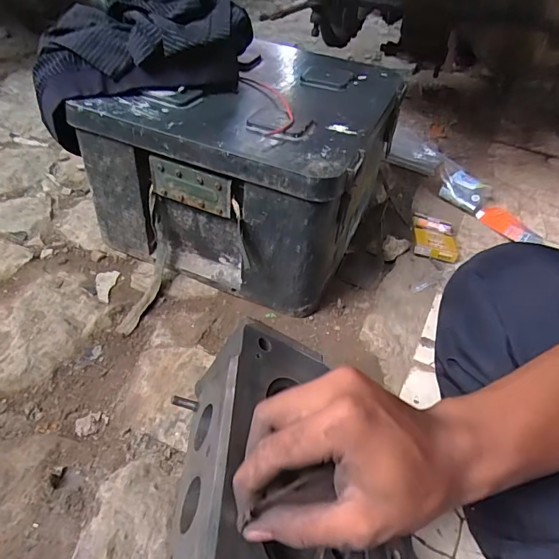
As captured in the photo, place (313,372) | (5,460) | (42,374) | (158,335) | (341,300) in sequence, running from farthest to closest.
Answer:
(341,300) > (158,335) > (42,374) > (5,460) > (313,372)

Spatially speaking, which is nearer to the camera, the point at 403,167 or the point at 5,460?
the point at 5,460

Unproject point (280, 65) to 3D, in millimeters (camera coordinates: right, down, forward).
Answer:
(2, -331, 662)

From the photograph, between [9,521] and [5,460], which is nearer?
[9,521]

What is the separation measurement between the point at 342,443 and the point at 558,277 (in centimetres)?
26.1

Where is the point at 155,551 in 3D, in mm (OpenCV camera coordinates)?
(-100, 219, 345)

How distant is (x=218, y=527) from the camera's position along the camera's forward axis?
0.787 ft

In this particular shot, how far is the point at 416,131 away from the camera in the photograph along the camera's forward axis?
1.073 meters

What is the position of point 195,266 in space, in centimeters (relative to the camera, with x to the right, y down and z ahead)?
(-12.2, -1.9, 62.0)

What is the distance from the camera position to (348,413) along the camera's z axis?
22.5cm

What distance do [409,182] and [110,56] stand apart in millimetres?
614

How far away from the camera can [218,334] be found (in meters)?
0.563

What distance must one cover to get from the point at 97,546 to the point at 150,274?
364mm

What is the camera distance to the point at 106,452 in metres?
0.422

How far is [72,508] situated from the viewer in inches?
14.83

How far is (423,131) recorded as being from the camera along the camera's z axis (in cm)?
108.0

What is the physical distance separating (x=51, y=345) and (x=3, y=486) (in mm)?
167

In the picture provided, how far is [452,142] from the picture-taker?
3.519ft

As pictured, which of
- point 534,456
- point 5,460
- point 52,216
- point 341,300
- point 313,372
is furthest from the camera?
point 52,216

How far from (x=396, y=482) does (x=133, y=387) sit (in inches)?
13.86

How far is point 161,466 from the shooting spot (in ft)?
1.336

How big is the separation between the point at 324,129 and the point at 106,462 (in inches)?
16.99

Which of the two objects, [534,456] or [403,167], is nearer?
[534,456]
